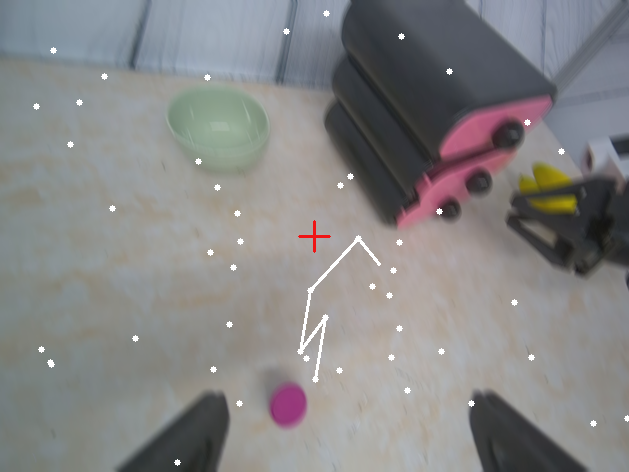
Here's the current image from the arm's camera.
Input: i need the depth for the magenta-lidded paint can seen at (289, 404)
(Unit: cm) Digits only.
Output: 22.3
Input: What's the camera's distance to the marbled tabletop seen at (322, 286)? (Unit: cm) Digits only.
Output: 31.0
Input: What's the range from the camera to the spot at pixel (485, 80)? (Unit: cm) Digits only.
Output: 24.8
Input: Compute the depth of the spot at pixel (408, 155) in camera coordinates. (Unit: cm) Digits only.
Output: 28.8
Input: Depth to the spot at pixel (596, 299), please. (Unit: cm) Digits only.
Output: 37.1
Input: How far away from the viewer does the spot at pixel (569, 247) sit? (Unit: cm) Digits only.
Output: 26.5
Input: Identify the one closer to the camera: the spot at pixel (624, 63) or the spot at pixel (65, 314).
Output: spot at pixel (65, 314)
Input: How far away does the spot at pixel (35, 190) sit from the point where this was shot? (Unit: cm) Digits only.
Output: 31.3
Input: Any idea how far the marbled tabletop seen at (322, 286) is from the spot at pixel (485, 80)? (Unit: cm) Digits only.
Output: 26.0
